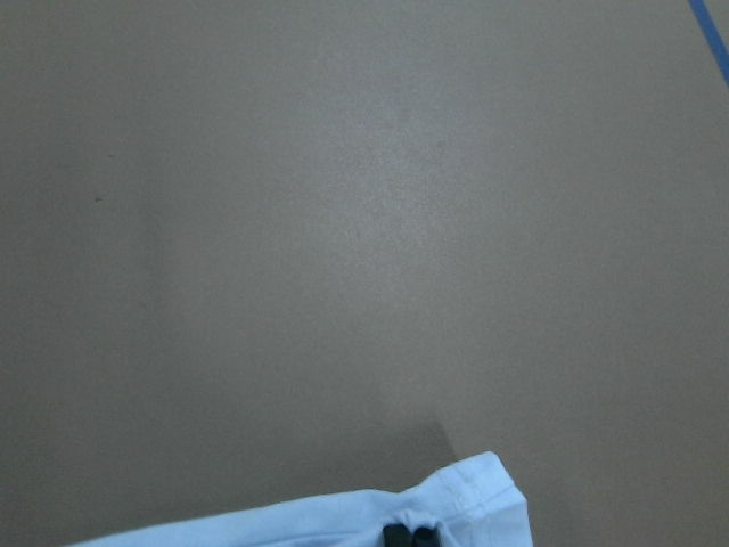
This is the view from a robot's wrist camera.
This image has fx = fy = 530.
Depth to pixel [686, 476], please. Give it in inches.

roughly 8.2 inches

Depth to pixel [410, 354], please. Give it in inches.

roughly 8.4 inches

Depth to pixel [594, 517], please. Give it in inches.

roughly 7.8 inches

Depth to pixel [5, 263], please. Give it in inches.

roughly 8.1 inches

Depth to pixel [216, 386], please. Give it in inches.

roughly 7.8 inches

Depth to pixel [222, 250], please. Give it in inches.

roughly 8.6 inches

